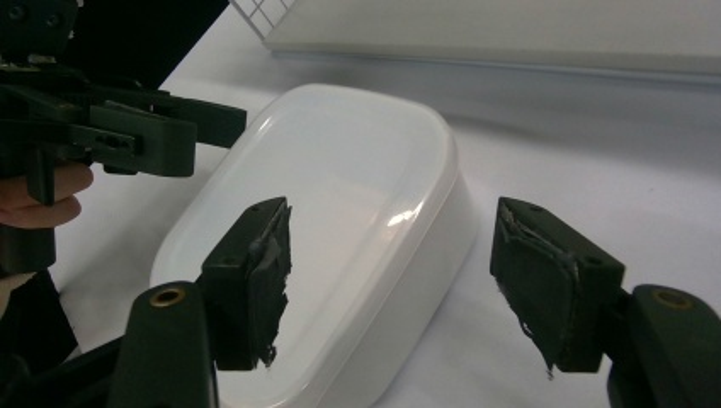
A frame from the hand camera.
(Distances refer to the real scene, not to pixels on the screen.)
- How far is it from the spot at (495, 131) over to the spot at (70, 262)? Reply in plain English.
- Taking depth into account, the spot at (495, 131) and the spot at (70, 262) are 15.0in apart.
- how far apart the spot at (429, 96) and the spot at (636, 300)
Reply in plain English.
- As the crow flies, the spot at (429, 96) to the spot at (636, 300) is 7.4in.
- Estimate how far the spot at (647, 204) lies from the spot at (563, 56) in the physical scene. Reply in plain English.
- The estimated distance from the spot at (647, 204) to the spot at (563, 56) is 3.3in.
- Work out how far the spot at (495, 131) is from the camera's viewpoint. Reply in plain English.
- The image puts the spot at (495, 131) at a depth of 7.7in.
